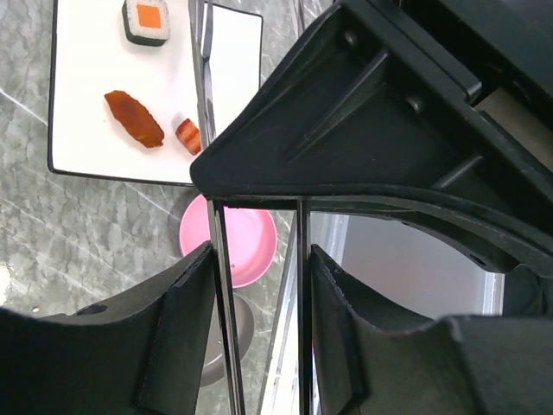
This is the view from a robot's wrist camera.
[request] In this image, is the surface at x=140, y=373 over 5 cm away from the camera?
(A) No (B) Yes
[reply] B
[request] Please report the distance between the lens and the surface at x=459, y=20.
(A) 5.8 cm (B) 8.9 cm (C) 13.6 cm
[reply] B
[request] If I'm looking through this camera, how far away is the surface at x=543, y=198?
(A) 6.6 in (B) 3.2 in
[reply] B
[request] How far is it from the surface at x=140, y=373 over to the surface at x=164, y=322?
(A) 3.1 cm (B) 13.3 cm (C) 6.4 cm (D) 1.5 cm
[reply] D
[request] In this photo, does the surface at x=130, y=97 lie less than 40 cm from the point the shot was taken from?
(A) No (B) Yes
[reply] B
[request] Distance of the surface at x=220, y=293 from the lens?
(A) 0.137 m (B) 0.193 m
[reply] A
